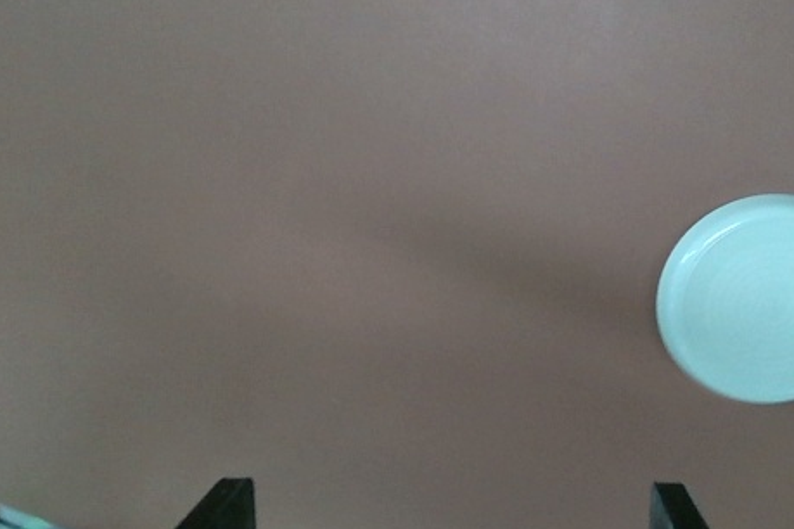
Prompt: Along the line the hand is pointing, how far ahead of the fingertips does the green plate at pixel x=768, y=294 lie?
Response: 15.1 in forward.

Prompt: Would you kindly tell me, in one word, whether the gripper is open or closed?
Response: Open

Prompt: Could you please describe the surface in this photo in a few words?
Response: A plain brown surface

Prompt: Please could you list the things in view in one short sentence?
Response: There is a pale blue plate at the right edge, two dark gripper fingertips at the bottom, and part of a pale bluish-green object in the bottom-left corner.

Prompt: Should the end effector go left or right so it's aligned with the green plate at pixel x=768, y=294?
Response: Right.

